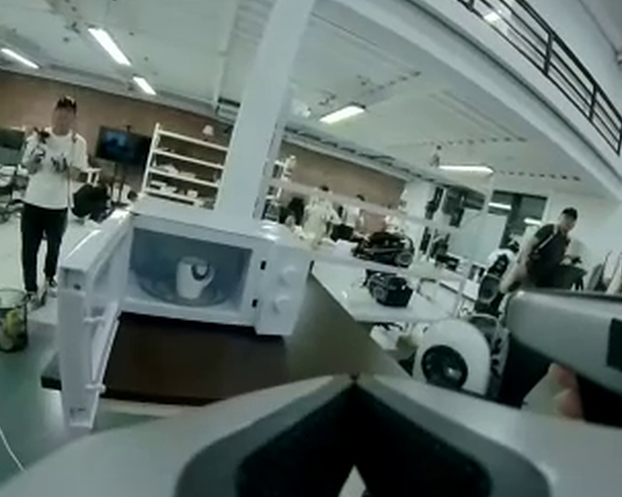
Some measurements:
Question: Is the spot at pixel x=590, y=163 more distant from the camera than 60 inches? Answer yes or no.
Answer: yes

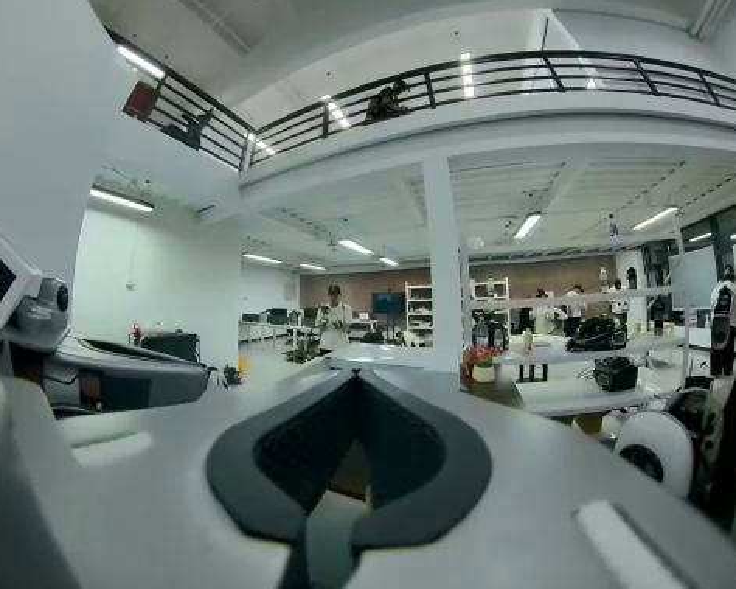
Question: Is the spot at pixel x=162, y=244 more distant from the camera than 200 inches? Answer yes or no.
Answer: no

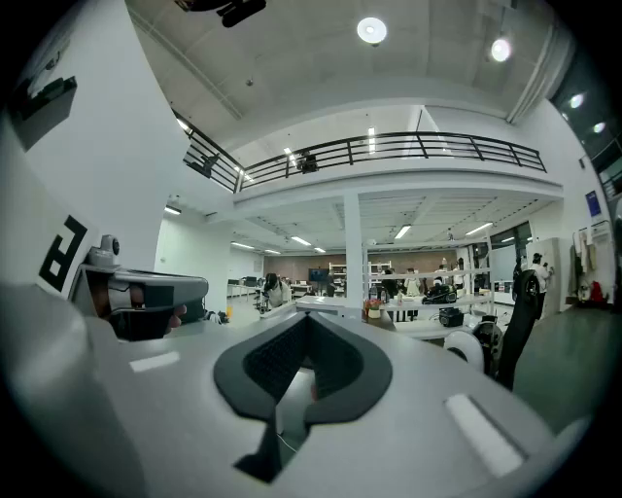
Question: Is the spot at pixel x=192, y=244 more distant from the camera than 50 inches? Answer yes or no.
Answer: yes

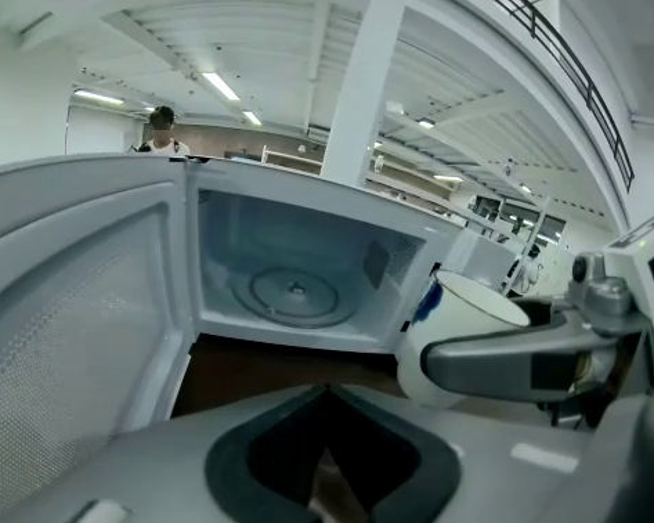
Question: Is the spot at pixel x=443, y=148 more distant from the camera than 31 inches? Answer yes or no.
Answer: yes

